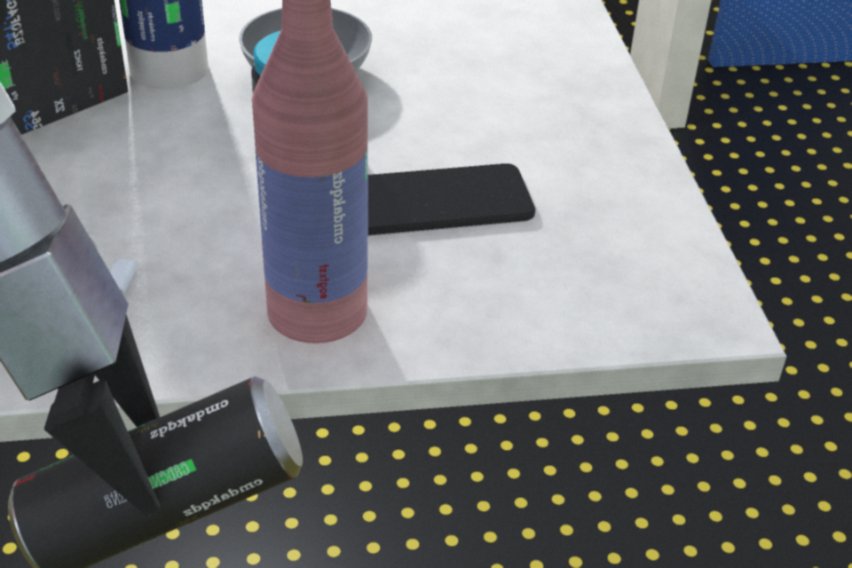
How far from the phone near <446, 199> is the can near <180, 471>? Answer in centimetres. Number only.
=> 49.3
Measure the point at <244, 74> to the point at <122, 186>, straight line. Answer in centimetres. Number only.
=> 20.5
Is the can near <180, 471> farther from the camera than the phone near <446, 199>?
=> no
The point at <185, 28> to the point at <16, 26>, how far? Answer in centimetres. Number only.
=> 15.7
the depth at the point at <480, 108>? Answer in centimetres. Number only.
=> 112.6
If I'm looking through this camera, how far away is the point at <244, 74>? Answer in centimetres. Number only.
=> 115.9
